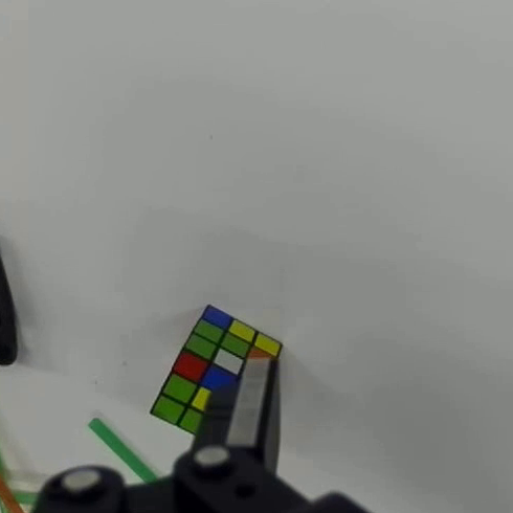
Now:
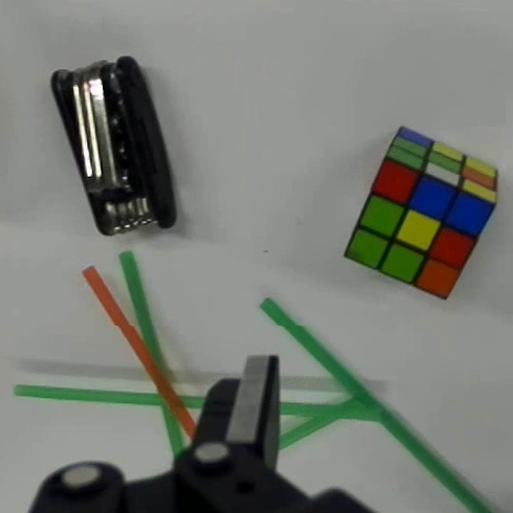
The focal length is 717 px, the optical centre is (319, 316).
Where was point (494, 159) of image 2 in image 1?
[280, 335]
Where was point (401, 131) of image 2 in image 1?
[208, 308]
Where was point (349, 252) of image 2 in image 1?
[154, 409]
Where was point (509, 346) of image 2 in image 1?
[293, 471]
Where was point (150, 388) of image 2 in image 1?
out of view
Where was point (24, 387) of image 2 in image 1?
out of view
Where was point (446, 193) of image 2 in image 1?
[229, 376]
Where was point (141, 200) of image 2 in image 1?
out of view
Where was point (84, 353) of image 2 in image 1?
out of view
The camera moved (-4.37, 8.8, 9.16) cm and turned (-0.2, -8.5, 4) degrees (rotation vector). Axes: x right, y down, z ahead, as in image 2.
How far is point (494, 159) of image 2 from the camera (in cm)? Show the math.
Same point in image 1: (280, 335)
Lens distortion: small
With the camera's turn undone = (280, 335) rotated by (0.2, 8.5, -4) degrees = (388, 332)
Disparity in y = 332 - 159 = 173 px
Pixels from centre = 332 - 316 = 16 px
Depth = (focal length * move down - pixels from centre * move ahead) / disparity = (717 * 8.8 - 16 * 9.16) / 173 = (6309.6 - 146.56) / 173 = 6163.04 / 173 = 35.6 cm
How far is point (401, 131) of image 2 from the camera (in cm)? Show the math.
Same point in image 1: (208, 308)
Lens distortion: small
With the camera's turn undone = (208, 308) rotated by (0.2, 8.5, -4) degrees = (315, 310)
Disparity in y = 310 - 131 = 179 px
Pixels from centre = 310 - 316 = -6 px
Depth = (focal length * move down - pixels from centre * move ahead) / disparity = (717 * 8.8 - (-6) * 9.16) / 179 = (6309.6 - (-54.96)) / 179 = 6364.56 / 179 = 35.6 cm
